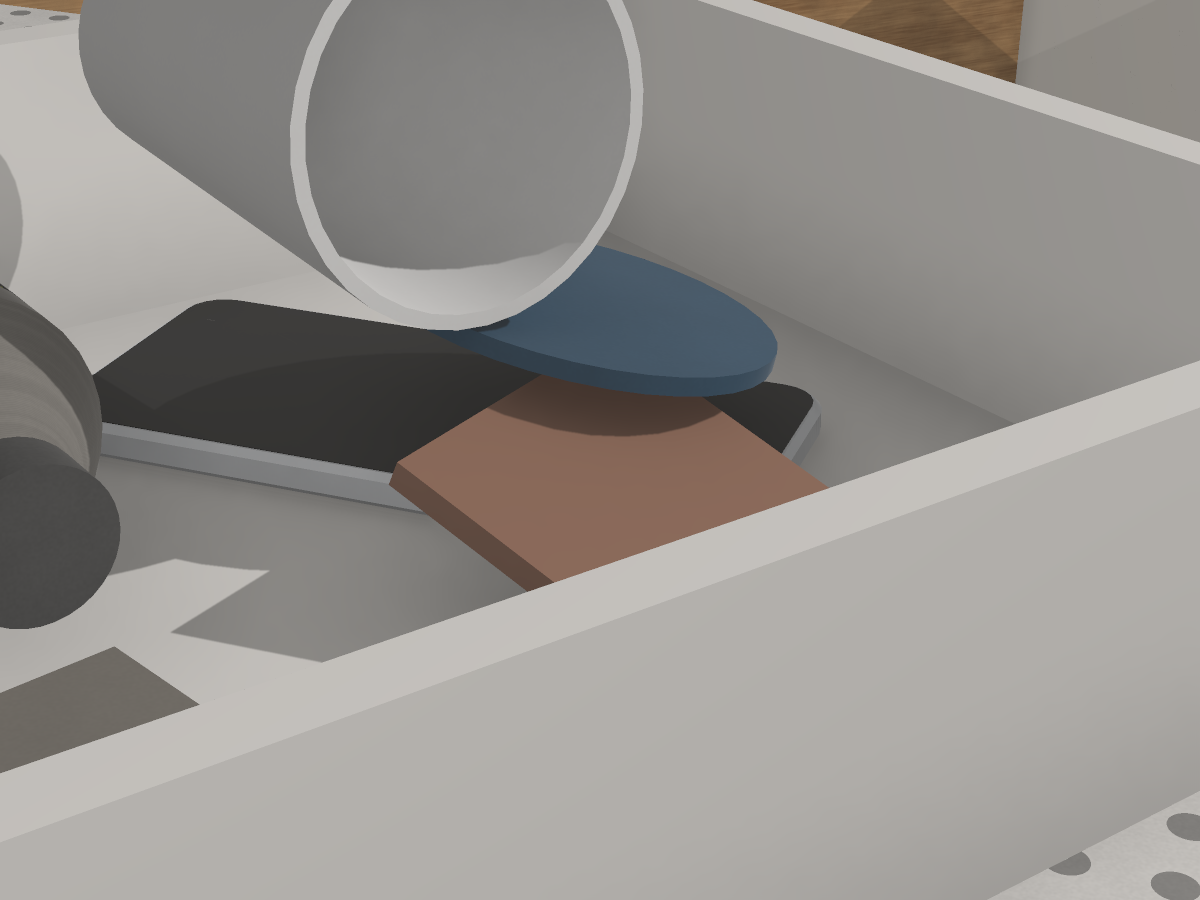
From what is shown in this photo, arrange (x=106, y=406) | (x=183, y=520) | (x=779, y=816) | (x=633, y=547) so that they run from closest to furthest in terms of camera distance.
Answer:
(x=779, y=816), (x=633, y=547), (x=183, y=520), (x=106, y=406)

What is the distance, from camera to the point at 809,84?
0.514 metres

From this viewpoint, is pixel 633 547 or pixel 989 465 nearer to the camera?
pixel 989 465

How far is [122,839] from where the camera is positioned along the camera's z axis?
0.748ft

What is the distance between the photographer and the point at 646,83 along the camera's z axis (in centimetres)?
56.6

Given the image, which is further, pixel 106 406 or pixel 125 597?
pixel 106 406

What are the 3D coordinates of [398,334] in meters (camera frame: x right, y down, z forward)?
(-0.047, -0.027, 0.506)

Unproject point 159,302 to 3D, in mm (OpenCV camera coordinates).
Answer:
(-111, -37, 540)

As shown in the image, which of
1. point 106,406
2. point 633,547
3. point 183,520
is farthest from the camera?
point 106,406

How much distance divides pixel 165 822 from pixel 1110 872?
0.560ft

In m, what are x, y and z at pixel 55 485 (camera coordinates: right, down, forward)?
(-0.091, 0.006, 0.358)

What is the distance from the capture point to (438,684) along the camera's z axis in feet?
0.812

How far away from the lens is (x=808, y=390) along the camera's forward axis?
50.1 centimetres

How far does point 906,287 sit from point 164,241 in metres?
0.183

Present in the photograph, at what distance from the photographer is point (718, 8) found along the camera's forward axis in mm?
534

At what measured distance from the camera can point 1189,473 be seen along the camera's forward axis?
0.325 metres

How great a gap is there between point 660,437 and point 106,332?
17.0cm

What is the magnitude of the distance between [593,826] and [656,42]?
32.4 centimetres

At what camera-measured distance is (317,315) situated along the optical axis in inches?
20.31

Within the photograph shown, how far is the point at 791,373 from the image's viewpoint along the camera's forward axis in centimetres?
51.0

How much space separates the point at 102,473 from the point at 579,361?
4.50 inches

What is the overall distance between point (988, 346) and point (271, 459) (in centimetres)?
16.3

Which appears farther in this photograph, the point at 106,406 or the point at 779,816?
the point at 106,406
